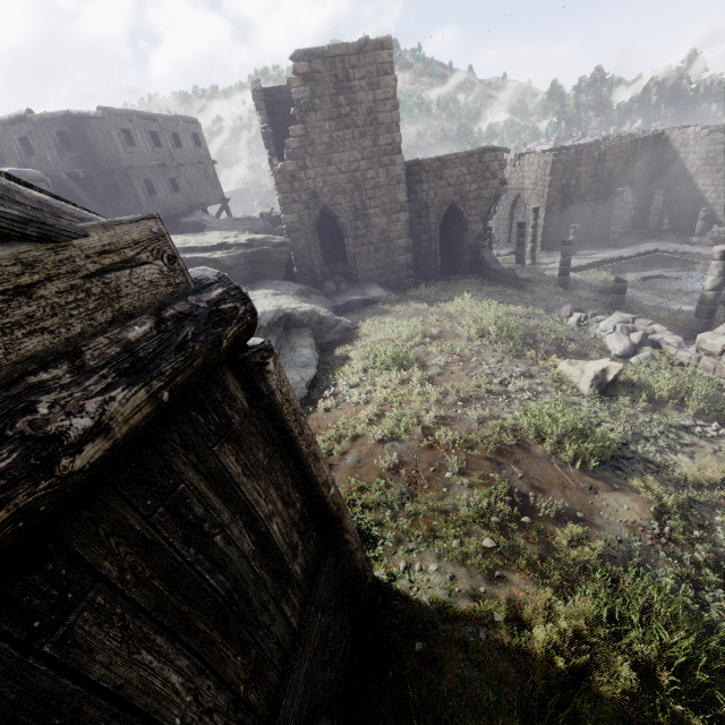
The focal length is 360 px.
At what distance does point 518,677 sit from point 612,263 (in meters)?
27.4

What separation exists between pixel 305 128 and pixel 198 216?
39.4 feet

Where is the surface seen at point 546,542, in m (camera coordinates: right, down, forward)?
(2.48, 2.41, 4.88)

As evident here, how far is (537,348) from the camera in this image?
35.7 feet

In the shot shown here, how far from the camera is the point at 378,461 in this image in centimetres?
635

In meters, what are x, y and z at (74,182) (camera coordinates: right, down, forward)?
(-16.49, -10.27, 20.73)

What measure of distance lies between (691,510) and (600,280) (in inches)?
725

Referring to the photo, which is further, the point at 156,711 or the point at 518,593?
the point at 518,593

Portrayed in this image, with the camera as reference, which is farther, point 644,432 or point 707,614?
point 644,432

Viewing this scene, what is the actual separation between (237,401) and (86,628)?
119 centimetres

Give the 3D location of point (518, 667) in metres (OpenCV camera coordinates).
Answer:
(1.50, 2.94, 3.49)

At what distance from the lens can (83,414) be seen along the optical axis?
1234 millimetres

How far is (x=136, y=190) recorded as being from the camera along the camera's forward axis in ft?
72.1

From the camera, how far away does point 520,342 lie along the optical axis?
10883 mm

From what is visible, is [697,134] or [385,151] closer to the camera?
[385,151]

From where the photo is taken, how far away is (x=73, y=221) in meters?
1.43

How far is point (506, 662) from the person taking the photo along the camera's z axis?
11.6ft

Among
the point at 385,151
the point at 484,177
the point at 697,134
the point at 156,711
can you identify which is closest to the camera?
the point at 156,711

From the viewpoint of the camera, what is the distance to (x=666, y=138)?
27609 mm

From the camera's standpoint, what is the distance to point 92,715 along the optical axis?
1.25m

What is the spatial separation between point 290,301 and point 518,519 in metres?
10.4

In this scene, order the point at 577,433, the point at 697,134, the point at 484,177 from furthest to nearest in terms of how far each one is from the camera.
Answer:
the point at 697,134
the point at 484,177
the point at 577,433

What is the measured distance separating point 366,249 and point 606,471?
14666mm
